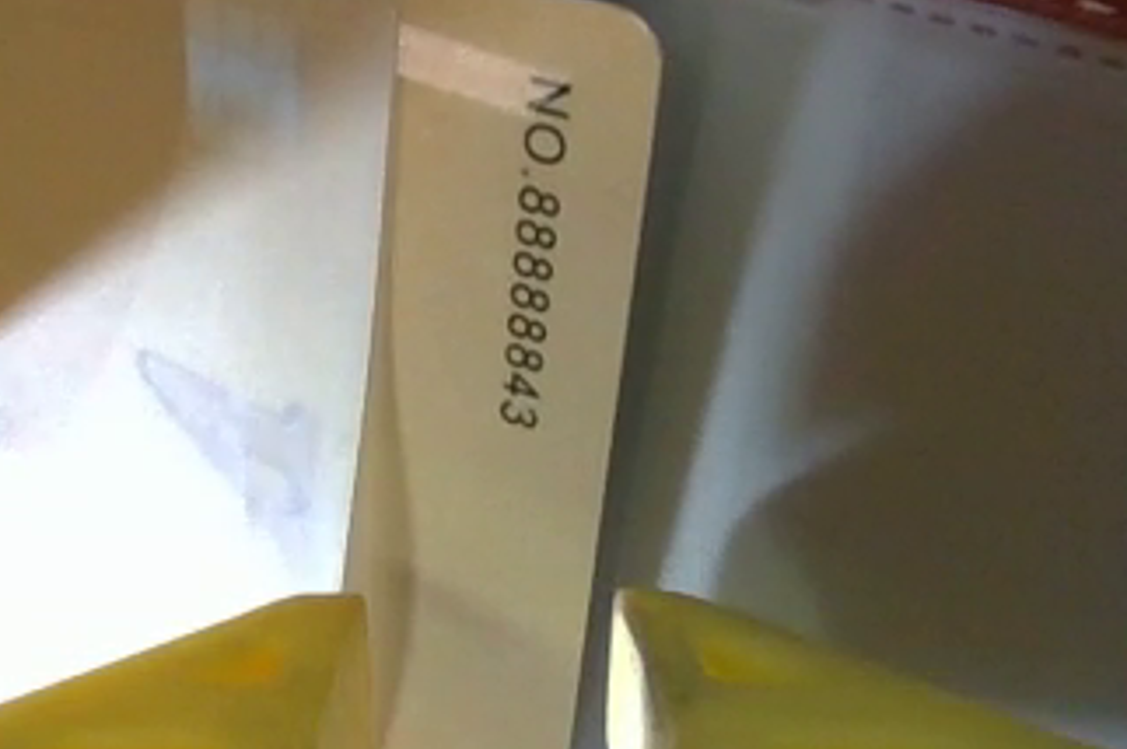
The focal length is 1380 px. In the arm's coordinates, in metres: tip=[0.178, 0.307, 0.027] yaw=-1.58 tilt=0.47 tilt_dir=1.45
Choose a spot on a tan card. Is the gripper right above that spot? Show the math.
Tan card: at (516, 281)
Spot straight below the gripper: (518, 625)
Gap right in the image ≈ 0.000 m
Gap up in the image ≈ 0.028 m
Image right, in the arm's axes = (cos(yaw), sin(yaw)) = (cos(-1.58), sin(-1.58)) = (-0.009, -1.000)
Image up, in the arm's axes = (-sin(yaw), cos(yaw)) = (1.000, -0.009)
Move = gap right × image right + gap up × image up = 0.000 × (-0.009, -1.000) + 0.028 × (1.000, -0.009) = (0.028, 0.000) m
New position = tip + move = (0.178, 0.307) + (0.028, 0.000) = (0.206, 0.307) m
Distance to move = √(0.028² + 0.000²) = 0.028 m
Lined up (within 0.02 m)? 0.028 ≥ 0.02, so no
